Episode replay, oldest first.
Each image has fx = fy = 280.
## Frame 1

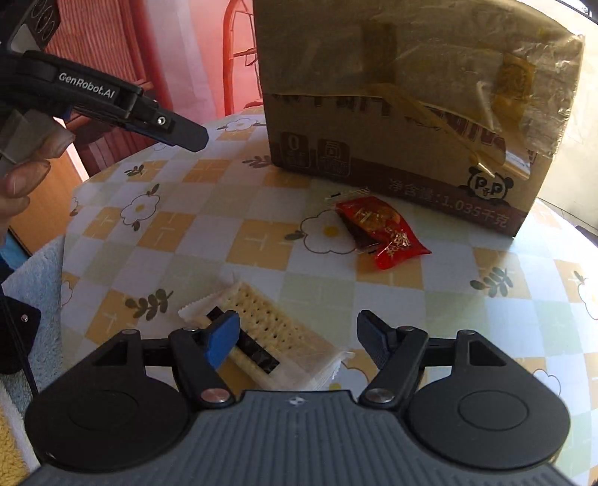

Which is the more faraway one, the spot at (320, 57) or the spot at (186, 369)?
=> the spot at (320, 57)
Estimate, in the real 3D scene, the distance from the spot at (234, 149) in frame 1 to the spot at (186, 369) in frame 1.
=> 14.1 inches
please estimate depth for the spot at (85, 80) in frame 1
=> 3.5 inches
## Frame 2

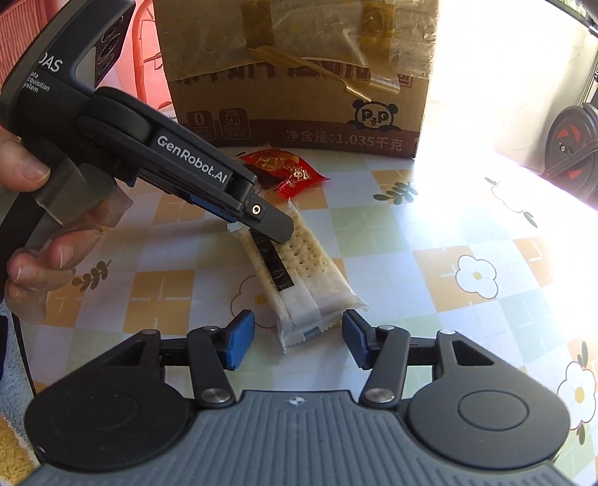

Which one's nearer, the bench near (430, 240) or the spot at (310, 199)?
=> the bench near (430, 240)
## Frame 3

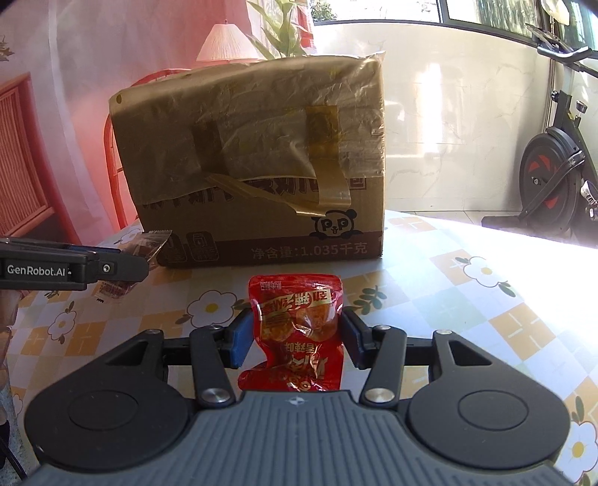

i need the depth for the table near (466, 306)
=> 8.9 inches
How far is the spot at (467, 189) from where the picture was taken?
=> 50.1 inches
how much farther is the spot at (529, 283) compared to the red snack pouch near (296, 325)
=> 3.7 inches
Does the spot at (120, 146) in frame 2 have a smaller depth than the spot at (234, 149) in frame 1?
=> yes
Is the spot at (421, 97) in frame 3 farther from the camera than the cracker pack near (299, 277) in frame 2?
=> yes
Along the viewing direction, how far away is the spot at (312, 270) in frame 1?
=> 8.7 inches
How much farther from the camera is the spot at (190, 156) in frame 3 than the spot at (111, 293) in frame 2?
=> 2.6 inches
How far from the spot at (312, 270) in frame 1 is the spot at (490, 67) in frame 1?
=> 8.6 inches
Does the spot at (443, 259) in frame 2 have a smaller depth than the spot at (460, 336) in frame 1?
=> no
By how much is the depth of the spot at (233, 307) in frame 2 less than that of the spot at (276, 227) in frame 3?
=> 4.6 inches
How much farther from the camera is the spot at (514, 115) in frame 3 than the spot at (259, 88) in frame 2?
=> 28.8 inches
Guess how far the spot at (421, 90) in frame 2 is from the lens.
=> 8.8 inches
